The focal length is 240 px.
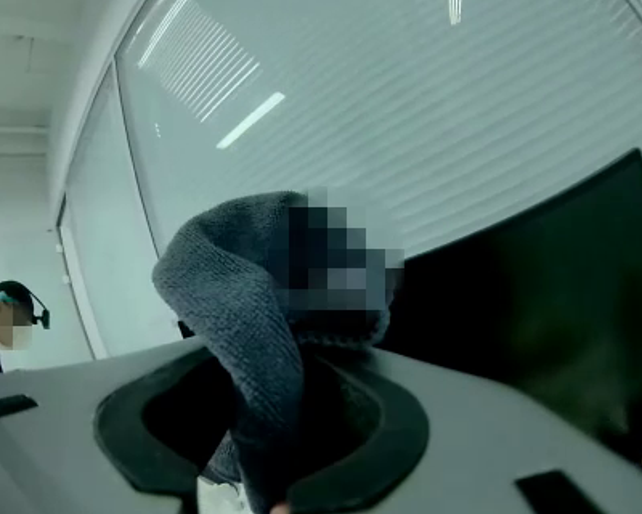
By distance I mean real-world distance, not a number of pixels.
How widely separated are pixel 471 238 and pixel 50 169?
3.183 meters

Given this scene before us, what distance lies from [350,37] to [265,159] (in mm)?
294

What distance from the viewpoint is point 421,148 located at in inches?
14.22

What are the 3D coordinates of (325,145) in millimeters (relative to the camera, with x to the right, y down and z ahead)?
(13, -203, 418)

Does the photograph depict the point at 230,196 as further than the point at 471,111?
Yes

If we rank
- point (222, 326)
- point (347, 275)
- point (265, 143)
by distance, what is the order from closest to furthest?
1. point (222, 326)
2. point (347, 275)
3. point (265, 143)

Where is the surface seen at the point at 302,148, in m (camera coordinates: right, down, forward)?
(-0.030, -0.207, 0.435)

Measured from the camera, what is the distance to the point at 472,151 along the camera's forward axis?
334 millimetres

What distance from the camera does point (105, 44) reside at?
24.04 inches

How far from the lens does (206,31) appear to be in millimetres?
429

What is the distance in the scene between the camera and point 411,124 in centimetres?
35.5

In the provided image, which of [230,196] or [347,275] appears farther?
[230,196]

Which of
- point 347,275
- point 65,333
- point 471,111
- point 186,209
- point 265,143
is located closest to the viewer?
point 347,275

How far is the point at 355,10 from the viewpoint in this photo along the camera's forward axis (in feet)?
1.032

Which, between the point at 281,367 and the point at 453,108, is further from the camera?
the point at 453,108

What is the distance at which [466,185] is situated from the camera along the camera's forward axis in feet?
1.156

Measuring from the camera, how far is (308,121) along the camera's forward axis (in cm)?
41.5

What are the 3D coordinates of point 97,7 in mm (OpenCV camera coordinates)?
(-1353, -1558, 591)

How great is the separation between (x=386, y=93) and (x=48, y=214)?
333.7cm

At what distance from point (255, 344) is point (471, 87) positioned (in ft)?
1.455

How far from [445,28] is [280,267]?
46.8 cm

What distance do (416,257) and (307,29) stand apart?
0.469 metres

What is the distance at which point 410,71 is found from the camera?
12.89 inches
